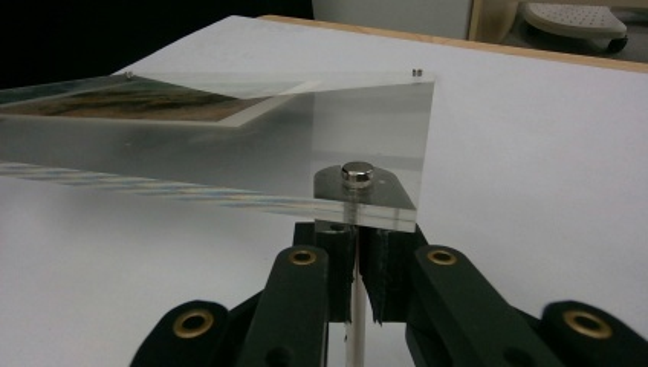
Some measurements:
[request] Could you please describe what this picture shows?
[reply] A black gripper is at the corner of a clear, acrylic-looking panel with a picture in it and a shiny silver disc near its corner, above a white surface.
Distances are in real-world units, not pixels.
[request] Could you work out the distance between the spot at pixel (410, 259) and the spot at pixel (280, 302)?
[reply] About 1.4 inches.
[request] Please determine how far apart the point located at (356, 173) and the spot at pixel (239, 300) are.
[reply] Somewhere around 4.1 inches.
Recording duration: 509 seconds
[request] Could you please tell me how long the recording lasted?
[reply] 509 seconds
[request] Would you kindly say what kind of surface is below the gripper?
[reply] It is a plain white surface with a wood-coloured edge at the back.
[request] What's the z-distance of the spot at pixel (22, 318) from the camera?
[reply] 6.7 inches.
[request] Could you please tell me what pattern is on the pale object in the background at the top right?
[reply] Small dots or holes
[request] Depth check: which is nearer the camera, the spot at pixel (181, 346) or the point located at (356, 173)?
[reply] The spot at pixel (181, 346), it seems.
